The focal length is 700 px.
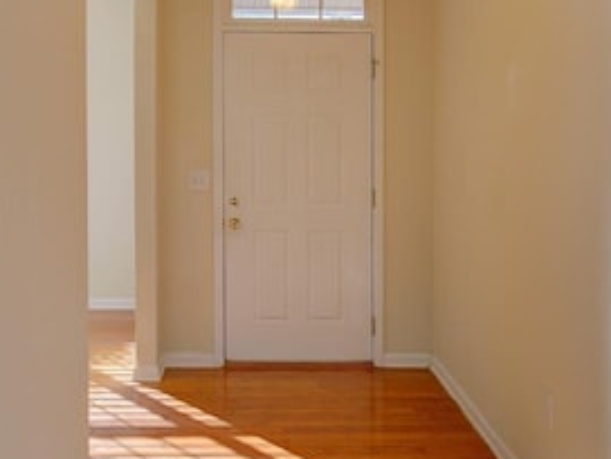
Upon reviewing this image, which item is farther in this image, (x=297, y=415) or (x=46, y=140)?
(x=297, y=415)

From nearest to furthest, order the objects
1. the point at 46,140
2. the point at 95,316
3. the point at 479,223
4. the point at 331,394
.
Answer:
the point at 46,140
the point at 479,223
the point at 331,394
the point at 95,316

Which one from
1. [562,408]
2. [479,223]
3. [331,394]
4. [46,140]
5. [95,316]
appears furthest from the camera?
[95,316]

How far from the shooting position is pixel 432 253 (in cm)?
442

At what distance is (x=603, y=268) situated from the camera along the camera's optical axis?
6.87 feet

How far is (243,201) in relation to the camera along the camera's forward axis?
14.4ft

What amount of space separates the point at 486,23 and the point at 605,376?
67.8 inches

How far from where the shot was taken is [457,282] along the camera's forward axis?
3.85 meters

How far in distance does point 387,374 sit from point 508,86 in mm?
2130

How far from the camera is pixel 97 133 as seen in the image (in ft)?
18.8

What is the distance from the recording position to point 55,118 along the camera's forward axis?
6.73 feet

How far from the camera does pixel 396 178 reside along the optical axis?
4366mm

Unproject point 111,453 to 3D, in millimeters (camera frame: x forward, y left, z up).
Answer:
(3377, 864, -980)

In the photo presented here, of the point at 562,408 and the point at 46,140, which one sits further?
the point at 562,408

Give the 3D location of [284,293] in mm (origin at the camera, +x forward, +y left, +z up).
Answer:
(4490, 123, -379)

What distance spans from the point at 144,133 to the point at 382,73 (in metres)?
1.48

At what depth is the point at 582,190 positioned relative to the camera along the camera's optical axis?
2194 millimetres

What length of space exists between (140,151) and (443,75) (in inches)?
71.9

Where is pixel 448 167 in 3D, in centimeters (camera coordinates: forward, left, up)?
(398, -83, 36)

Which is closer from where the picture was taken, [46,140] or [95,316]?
[46,140]

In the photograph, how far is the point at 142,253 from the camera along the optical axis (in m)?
4.15

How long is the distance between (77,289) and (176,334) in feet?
7.02

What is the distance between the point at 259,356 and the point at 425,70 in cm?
206
